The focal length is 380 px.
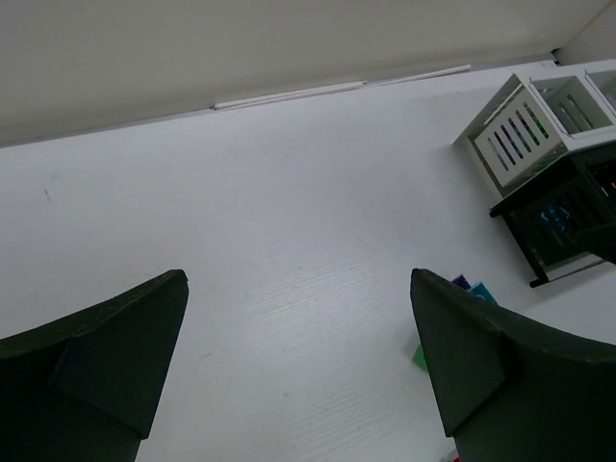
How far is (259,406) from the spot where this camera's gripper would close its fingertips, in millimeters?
242

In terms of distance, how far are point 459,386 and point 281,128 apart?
41.7 cm

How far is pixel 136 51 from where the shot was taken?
1.259ft

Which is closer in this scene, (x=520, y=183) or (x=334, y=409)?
(x=334, y=409)

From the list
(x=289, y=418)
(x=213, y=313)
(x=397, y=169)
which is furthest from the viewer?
(x=397, y=169)

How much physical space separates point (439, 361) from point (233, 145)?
383 mm

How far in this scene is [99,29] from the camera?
34.9cm

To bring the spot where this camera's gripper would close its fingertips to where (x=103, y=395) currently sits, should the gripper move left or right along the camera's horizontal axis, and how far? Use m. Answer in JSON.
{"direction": "left", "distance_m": 0.045}

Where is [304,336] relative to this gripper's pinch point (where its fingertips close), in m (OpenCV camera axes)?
(0.000, 0.084, 0.227)

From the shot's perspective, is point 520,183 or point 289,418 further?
point 520,183

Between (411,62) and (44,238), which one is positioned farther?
(411,62)

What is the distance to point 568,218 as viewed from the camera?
0.404m

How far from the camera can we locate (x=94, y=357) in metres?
0.088

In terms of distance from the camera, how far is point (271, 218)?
0.420 metres

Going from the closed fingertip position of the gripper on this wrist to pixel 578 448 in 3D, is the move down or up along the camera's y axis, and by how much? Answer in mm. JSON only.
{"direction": "down", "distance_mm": 19}

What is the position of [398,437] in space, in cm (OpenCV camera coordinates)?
(8.5, 19.3, 35.8)

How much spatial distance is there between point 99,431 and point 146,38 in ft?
1.295

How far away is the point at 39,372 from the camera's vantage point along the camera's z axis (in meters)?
0.071

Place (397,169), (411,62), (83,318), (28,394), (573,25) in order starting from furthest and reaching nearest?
1. (573,25)
2. (411,62)
3. (397,169)
4. (83,318)
5. (28,394)

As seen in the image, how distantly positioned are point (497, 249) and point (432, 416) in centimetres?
22.0

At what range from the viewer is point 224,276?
0.383 metres

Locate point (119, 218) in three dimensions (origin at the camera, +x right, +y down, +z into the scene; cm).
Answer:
(-19.5, -1.8, 38.3)

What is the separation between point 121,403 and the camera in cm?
10.0

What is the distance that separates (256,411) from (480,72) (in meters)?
0.595

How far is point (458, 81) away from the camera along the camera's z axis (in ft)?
1.913

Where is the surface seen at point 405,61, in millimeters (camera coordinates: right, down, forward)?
(144, -266, 568)

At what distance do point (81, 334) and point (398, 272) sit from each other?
376 millimetres
